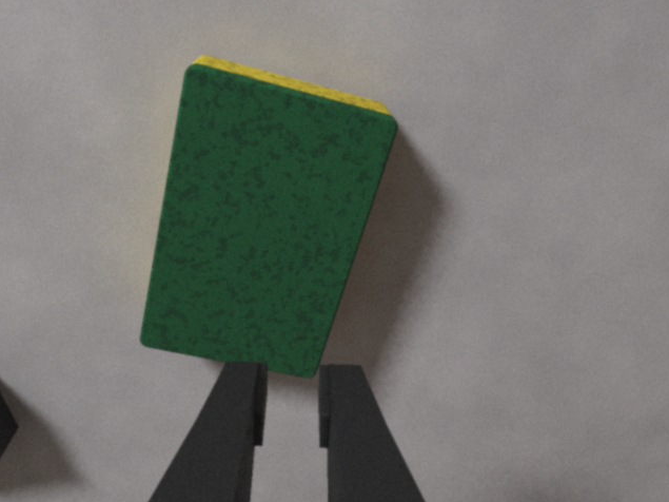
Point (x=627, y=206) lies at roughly 229 millimetres from the camera.
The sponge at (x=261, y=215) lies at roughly 191 millimetres from the camera.
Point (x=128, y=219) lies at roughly 217 millimetres from the camera.
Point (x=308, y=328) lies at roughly 212 millimetres from the camera.
